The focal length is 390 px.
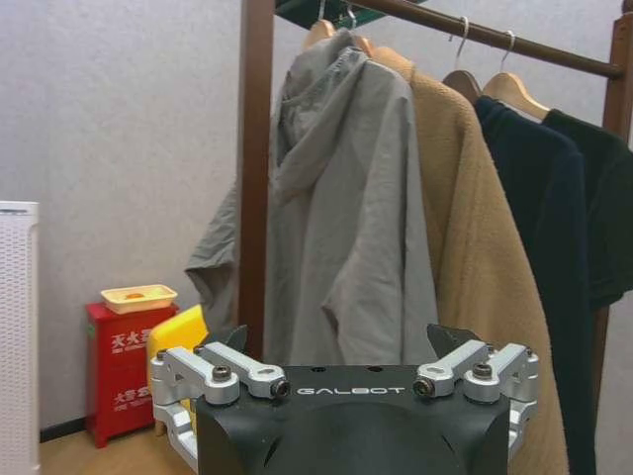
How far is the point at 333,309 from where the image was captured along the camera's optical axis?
1.201 feet

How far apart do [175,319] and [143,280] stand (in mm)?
324

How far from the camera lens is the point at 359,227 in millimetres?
340

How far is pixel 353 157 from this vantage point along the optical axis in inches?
16.09

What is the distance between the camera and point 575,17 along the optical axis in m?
1.546

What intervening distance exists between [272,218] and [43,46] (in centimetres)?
163.8

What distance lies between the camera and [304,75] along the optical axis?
0.453m

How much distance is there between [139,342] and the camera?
5.545ft

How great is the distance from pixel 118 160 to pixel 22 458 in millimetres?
1208

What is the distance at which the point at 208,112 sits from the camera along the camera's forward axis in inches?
81.02

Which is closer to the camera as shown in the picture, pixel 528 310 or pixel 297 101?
pixel 528 310

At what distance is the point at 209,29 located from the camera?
6.614 ft

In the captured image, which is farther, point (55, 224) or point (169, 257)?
point (169, 257)

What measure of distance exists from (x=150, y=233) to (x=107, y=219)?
0.676 ft

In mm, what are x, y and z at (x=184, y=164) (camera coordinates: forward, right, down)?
(1998, -695, -400)

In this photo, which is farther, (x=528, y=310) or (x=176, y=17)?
(x=176, y=17)

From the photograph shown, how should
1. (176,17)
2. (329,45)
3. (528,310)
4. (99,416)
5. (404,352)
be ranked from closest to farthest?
(404,352) < (528,310) < (329,45) < (99,416) < (176,17)

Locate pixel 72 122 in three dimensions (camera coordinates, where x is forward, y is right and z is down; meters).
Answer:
(1.654, -1.059, -0.516)

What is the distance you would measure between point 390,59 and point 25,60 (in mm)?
1722

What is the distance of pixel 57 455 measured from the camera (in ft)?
5.126

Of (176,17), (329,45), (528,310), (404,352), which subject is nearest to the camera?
(404,352)

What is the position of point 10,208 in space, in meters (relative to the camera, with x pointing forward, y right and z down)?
(1.197, -0.960, -0.106)

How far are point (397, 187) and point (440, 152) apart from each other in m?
0.092
